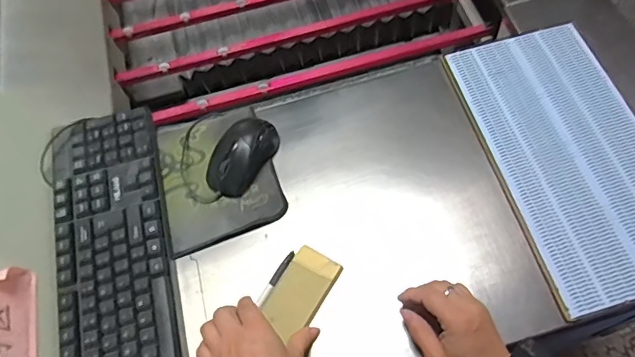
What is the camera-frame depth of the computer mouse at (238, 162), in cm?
60.0
